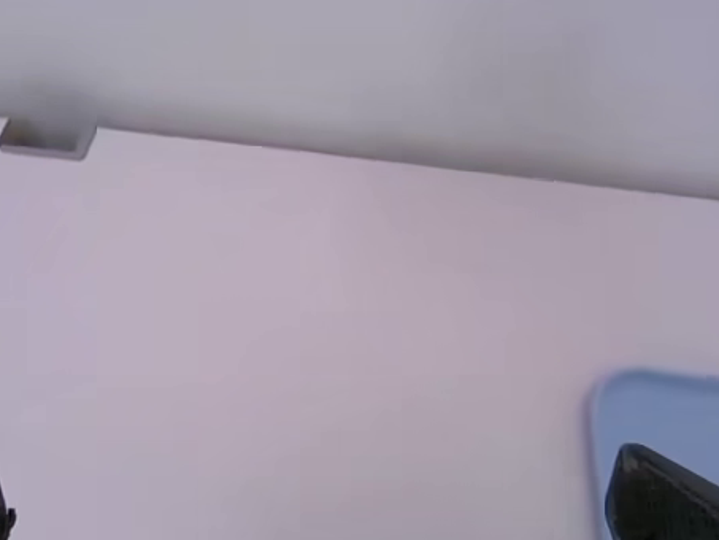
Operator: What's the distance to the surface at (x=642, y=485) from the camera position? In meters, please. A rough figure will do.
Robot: 0.09 m.
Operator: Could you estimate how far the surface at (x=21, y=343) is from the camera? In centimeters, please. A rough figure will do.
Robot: 34 cm.
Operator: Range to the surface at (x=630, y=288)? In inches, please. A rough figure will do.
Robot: 16 in.
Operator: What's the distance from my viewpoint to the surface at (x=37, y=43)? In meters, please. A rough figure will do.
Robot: 0.40 m.
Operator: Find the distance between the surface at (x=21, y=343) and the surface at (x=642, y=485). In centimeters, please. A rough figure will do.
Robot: 34 cm.
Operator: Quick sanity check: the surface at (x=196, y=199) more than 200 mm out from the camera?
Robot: Yes.
